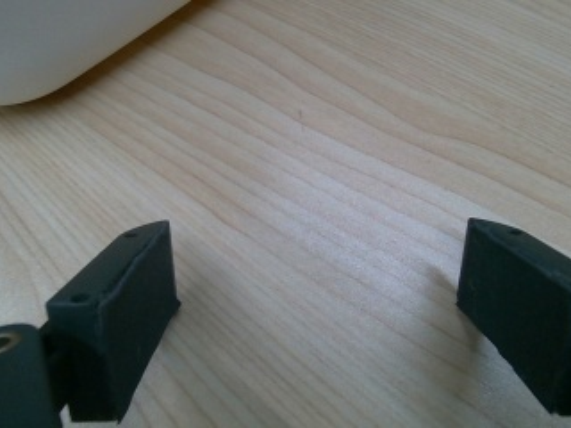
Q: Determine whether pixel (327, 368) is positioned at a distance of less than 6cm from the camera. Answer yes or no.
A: no
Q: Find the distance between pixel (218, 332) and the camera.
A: approx. 10.2cm
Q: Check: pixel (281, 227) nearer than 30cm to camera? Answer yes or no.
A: yes
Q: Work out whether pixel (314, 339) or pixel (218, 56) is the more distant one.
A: pixel (218, 56)
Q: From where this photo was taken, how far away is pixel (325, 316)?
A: approx. 10.4cm
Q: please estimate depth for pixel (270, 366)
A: approx. 9.8cm
